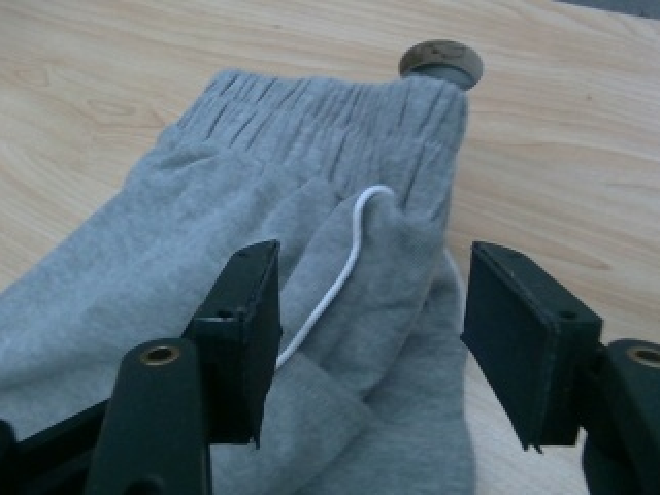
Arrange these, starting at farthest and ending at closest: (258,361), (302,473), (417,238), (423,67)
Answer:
(423,67) > (417,238) > (302,473) > (258,361)

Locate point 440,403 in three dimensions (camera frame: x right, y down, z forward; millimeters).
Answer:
(41, 58, 165)

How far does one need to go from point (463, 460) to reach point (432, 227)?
83 mm

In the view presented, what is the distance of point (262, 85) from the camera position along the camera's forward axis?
0.19m

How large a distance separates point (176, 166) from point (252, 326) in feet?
0.44

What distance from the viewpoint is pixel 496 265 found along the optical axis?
9.0cm

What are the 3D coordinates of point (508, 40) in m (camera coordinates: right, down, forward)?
(0.111, -0.129, 0.275)

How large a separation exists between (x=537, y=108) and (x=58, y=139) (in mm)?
280

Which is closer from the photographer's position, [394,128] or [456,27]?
[394,128]

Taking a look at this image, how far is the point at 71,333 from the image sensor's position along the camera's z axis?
0.15 meters

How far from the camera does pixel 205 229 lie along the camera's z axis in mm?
171

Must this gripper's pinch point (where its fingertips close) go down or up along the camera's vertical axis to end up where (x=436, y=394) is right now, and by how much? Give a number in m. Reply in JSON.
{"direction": "down", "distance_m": 0.046}

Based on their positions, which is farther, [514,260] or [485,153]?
[485,153]

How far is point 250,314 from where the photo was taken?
0.07 metres

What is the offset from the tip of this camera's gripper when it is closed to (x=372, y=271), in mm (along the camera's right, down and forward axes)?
(4, 0, 37)

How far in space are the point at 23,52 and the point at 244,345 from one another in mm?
352

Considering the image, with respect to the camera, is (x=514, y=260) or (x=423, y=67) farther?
(x=423, y=67)

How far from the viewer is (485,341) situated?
0.09 meters

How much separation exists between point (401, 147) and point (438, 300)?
63 mm

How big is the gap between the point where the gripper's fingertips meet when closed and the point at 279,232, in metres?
0.06

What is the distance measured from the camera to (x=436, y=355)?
0.17 m

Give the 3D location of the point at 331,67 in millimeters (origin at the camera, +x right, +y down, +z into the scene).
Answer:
(1, -112, 278)

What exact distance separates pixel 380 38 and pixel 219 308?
26.2 cm

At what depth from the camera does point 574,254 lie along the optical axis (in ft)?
0.66

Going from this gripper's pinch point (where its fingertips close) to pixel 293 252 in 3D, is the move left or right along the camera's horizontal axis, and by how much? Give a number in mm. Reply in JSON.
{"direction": "left", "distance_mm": 23}

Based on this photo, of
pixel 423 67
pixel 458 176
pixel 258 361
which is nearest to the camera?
pixel 258 361

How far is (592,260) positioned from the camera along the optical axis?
200 millimetres
